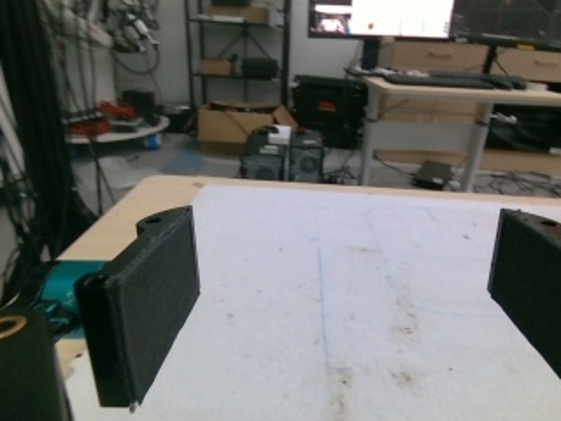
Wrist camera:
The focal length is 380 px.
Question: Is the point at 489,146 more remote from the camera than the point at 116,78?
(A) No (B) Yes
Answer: (A) No

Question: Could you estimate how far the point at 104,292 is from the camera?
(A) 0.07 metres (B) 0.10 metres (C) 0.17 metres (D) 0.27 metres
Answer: (A) 0.07 metres

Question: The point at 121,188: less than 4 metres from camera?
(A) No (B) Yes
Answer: (B) Yes

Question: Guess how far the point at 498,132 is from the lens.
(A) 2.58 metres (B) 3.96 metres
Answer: (A) 2.58 metres

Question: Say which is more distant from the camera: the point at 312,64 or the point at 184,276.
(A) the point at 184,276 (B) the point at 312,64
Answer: (B) the point at 312,64

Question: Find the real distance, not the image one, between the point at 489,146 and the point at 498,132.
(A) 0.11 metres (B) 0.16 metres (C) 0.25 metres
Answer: (A) 0.11 metres

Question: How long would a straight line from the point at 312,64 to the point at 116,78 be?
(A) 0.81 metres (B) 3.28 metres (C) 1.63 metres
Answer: (C) 1.63 metres

